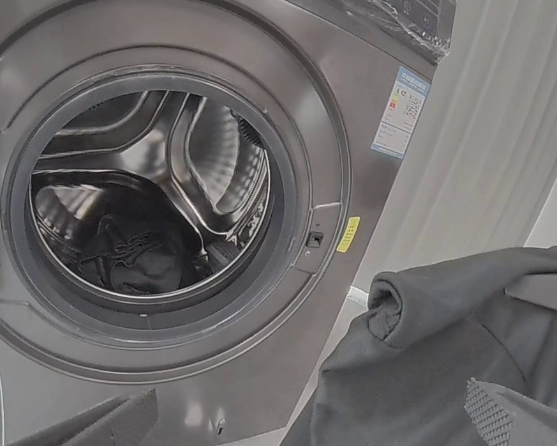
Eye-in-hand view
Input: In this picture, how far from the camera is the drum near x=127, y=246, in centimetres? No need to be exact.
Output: 50 centimetres
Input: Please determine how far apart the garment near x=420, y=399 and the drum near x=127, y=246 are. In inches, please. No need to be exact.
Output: 19 inches
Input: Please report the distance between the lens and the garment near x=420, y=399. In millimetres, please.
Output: 134 millimetres
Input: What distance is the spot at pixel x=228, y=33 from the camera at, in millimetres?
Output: 277 millimetres
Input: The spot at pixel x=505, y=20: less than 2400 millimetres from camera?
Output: yep
